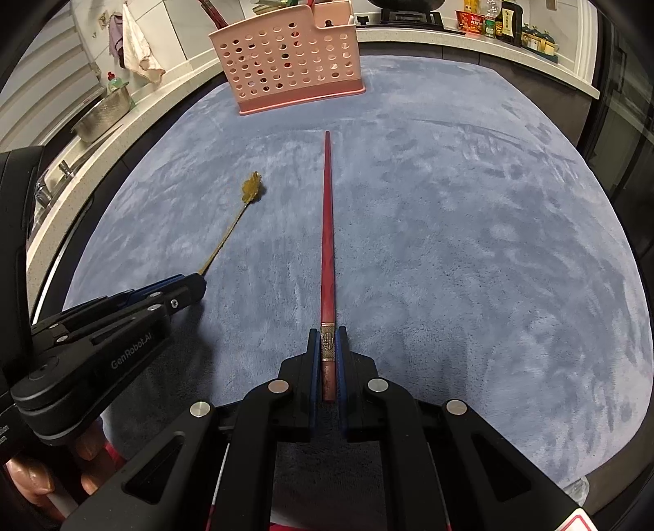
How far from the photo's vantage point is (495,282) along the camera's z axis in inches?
5.05

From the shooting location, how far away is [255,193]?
0.653ft

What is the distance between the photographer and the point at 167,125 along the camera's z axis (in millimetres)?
439

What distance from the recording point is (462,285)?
132 mm

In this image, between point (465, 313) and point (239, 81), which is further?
point (239, 81)

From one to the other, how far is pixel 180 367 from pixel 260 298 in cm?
7.4

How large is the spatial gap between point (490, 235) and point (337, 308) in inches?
4.48

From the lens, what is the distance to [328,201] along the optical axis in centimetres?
17.9

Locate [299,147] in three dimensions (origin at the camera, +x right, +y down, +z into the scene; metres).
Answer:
(-0.029, -0.125, 0.227)

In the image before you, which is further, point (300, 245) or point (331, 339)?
point (300, 245)

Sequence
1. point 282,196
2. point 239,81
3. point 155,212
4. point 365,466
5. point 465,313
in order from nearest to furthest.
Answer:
1. point 365,466
2. point 465,313
3. point 282,196
4. point 155,212
5. point 239,81

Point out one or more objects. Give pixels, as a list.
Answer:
- cloth (136, 49)

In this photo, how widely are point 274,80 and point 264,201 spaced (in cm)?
21.0

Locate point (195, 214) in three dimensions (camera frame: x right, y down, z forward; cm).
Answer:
(-12.3, -5.6, 20.7)

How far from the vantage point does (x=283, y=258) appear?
164 mm

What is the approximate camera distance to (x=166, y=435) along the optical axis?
4.8cm

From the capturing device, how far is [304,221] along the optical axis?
0.177 metres

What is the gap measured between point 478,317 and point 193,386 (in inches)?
6.83
